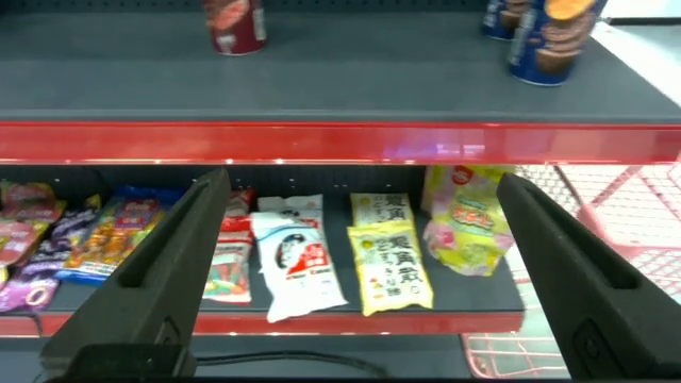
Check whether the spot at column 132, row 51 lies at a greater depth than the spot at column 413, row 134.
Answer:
Yes.
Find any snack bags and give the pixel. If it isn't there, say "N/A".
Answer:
column 293, row 255
